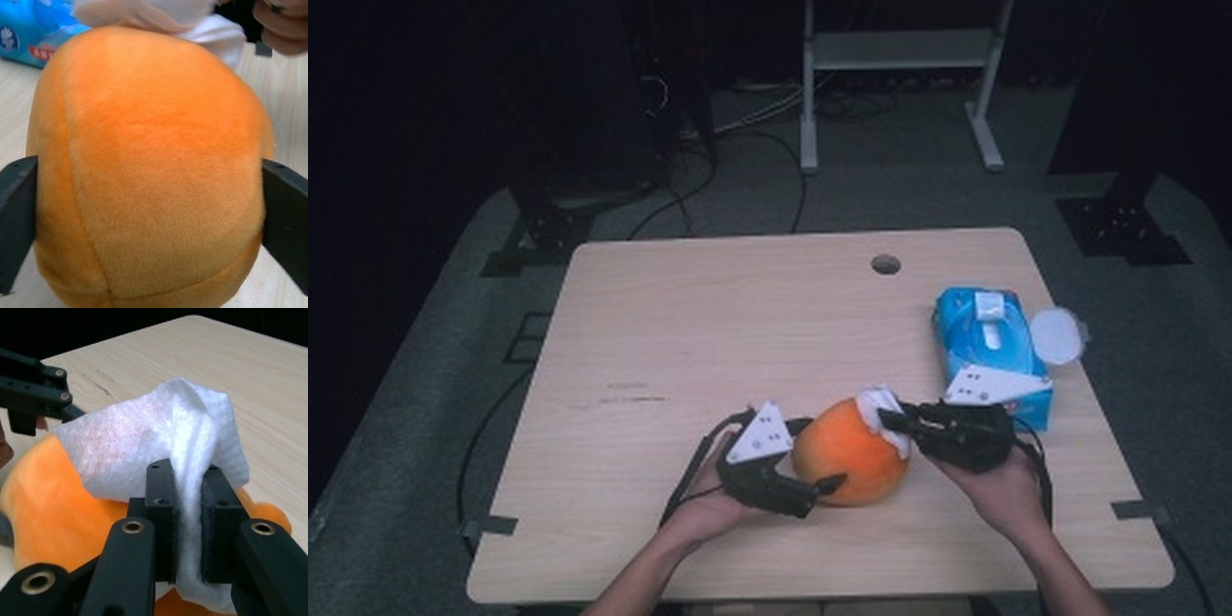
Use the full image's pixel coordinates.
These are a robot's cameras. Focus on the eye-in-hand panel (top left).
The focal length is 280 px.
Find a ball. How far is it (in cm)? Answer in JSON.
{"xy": [148, 167], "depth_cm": 6.9}
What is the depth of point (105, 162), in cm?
7.0
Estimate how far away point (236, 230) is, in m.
0.071
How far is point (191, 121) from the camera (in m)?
0.075
